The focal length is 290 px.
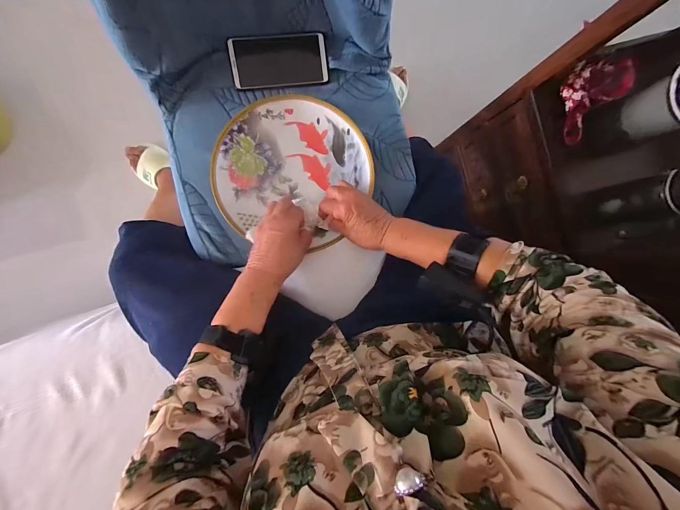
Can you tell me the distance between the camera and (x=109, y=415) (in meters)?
0.497

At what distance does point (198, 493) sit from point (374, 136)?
51.4 centimetres

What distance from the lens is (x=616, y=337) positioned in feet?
0.749

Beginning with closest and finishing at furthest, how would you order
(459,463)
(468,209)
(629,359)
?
(459,463), (629,359), (468,209)

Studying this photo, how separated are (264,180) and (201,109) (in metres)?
0.151

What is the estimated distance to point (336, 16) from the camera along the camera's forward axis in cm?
43.9

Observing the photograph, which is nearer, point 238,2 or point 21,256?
point 238,2

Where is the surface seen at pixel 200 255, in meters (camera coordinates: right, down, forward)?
(-0.226, 0.000, 0.463)

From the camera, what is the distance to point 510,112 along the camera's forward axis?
0.634 metres

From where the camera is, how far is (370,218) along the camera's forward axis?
39.7cm

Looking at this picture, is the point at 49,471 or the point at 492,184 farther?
the point at 492,184

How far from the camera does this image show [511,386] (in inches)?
7.98

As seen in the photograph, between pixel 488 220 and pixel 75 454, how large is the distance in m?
1.024

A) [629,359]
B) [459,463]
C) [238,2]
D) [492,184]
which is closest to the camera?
[459,463]

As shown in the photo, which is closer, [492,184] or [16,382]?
[16,382]

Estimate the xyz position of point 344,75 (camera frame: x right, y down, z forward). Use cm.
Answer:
(0.7, -31.0, 49.3)

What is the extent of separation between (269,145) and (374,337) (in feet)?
1.147

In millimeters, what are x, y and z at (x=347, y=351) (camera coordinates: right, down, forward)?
(8, 105, 314)

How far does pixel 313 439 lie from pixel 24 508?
664mm

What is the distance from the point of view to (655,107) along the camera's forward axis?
0.490 m

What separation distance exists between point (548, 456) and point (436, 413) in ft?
0.233

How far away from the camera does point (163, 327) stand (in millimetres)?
407

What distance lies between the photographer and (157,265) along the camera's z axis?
43.2cm
